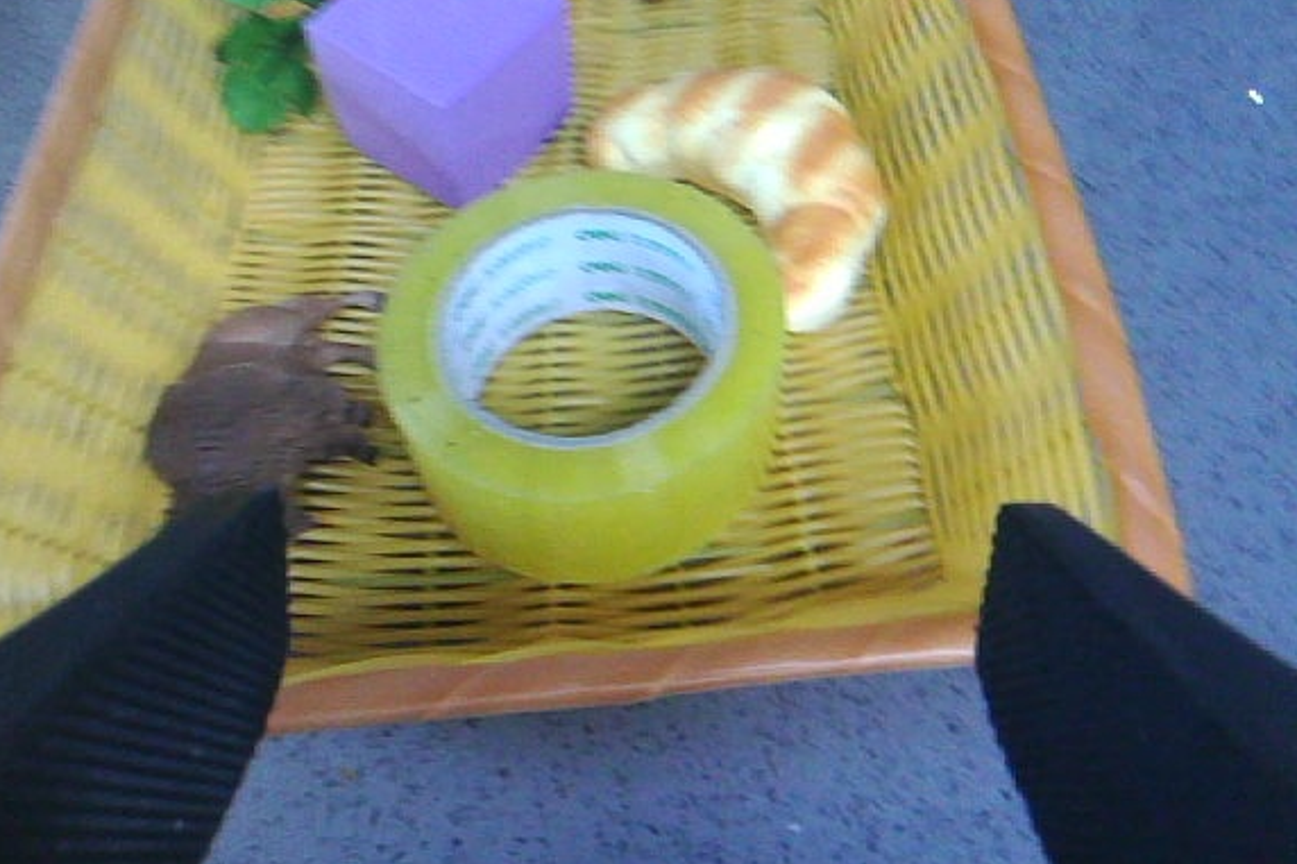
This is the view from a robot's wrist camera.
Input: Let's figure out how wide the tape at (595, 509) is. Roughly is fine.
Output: 10 centimetres
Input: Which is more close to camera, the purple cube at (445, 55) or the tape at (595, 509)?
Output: the tape
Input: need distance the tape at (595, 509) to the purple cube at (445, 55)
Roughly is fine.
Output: 16 centimetres
